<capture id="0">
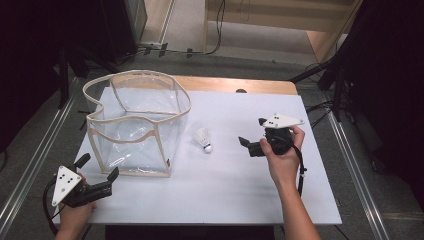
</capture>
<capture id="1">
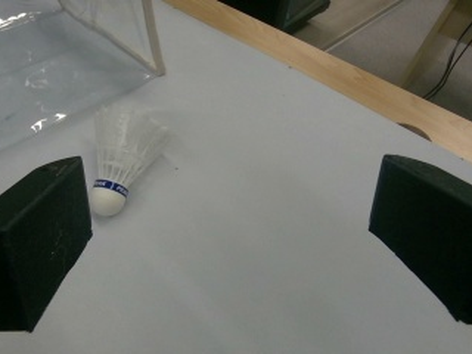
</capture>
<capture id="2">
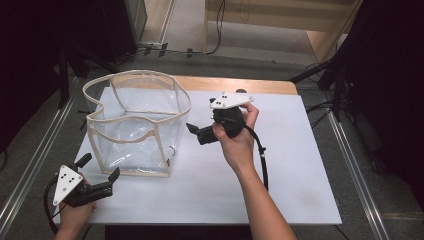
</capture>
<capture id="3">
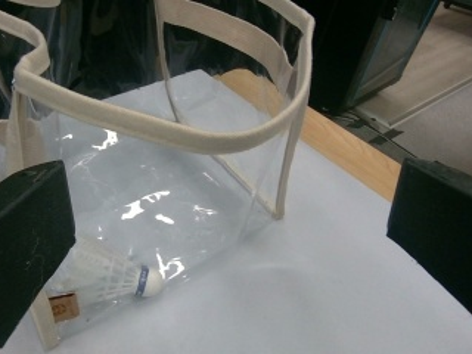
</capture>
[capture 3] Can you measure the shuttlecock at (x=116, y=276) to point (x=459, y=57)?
Approx. 2876 millimeters.
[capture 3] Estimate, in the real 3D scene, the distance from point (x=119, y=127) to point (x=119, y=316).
Approx. 205 millimeters.
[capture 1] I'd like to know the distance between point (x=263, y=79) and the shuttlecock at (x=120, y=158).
Approx. 197 millimeters.
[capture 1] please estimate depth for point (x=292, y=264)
Approx. 235 millimeters.
